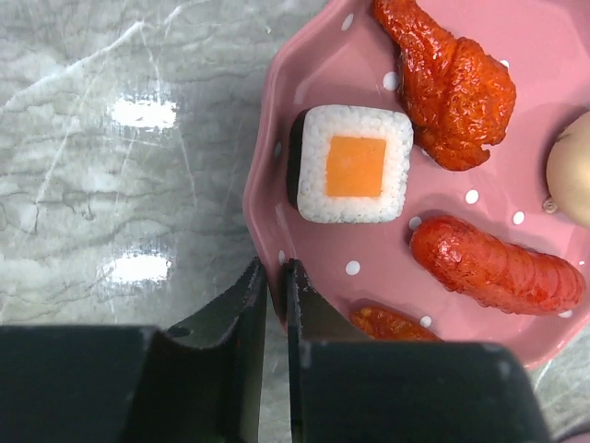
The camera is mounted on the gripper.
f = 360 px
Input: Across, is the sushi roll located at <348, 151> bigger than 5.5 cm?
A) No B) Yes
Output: A) No
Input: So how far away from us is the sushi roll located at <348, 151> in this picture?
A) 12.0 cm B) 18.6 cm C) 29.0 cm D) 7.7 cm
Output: A) 12.0 cm
